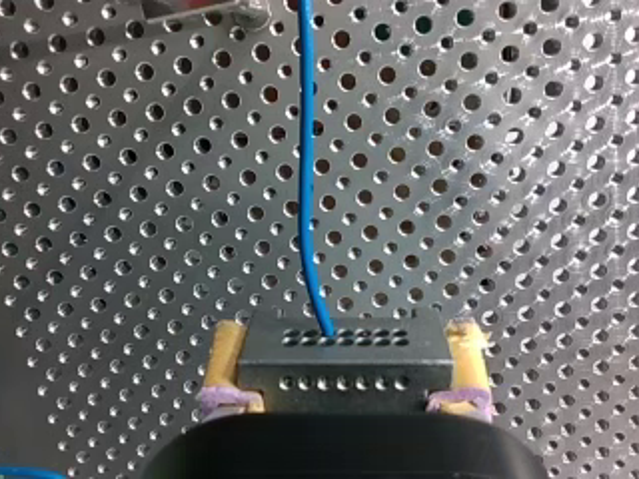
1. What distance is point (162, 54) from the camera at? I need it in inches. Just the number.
12
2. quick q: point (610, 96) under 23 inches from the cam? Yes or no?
yes
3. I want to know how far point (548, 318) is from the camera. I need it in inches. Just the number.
13
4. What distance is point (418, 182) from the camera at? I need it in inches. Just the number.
12
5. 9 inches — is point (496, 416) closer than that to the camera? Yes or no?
no
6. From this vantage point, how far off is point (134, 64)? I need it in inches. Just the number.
12
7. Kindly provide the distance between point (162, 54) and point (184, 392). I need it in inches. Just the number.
8
